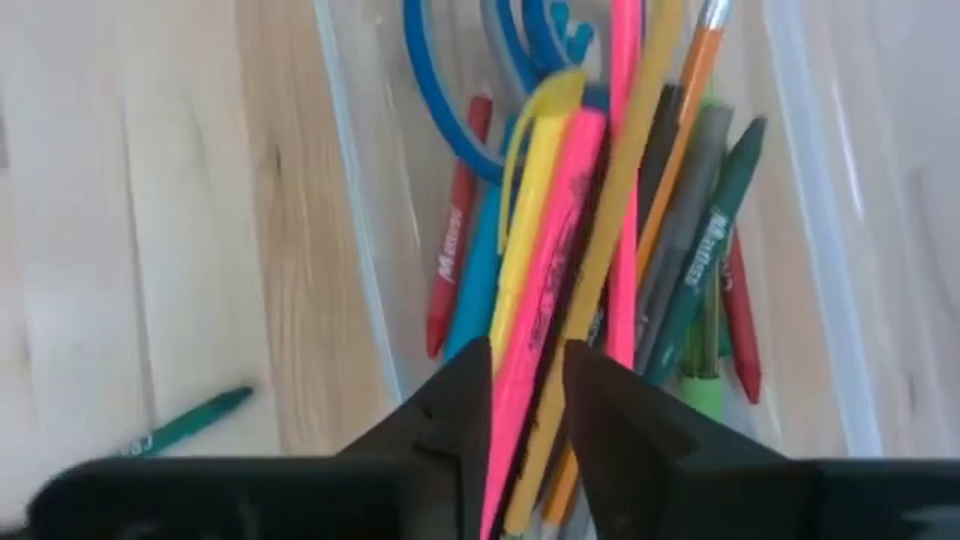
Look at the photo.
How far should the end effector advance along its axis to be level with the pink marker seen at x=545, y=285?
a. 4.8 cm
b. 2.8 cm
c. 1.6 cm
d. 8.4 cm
b.
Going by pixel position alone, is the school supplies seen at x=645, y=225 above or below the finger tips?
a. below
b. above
b.
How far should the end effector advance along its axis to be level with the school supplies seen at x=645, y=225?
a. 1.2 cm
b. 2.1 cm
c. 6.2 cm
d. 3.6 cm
d.
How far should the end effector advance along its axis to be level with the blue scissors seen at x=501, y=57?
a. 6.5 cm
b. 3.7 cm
a.
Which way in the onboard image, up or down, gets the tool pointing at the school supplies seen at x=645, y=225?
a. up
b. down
a.
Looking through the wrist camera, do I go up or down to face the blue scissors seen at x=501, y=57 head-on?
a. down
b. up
b.
